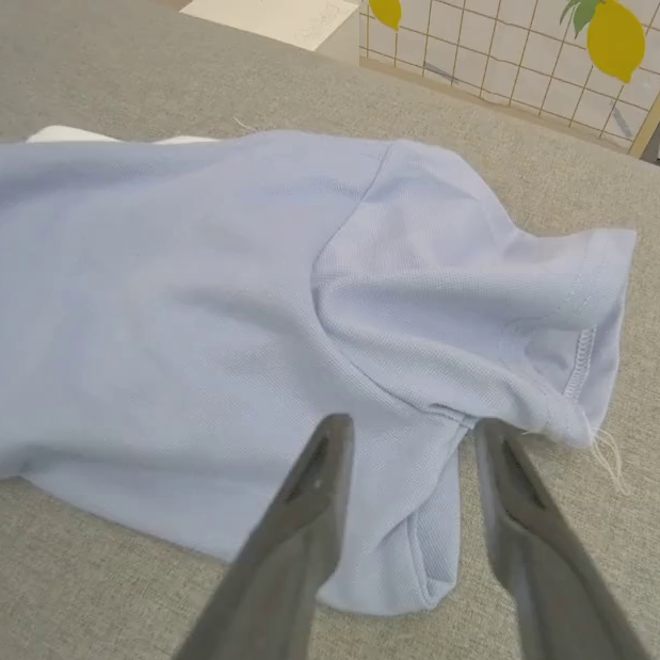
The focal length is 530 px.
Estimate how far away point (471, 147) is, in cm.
31.7
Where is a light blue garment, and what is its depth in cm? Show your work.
Pixel: (89, 318)
Endpoints: (136, 527), (184, 145)
Size in the image = sqrt((184 - 136)^2 + (527 - 145)^2) = 385 px
Physical size ≈ 15.2 cm
Depth = focal length * physical size / size in the image = 530 * 15.2 / 385 = 20.9 cm
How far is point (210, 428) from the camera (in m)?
0.190
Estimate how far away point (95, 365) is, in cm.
19.2
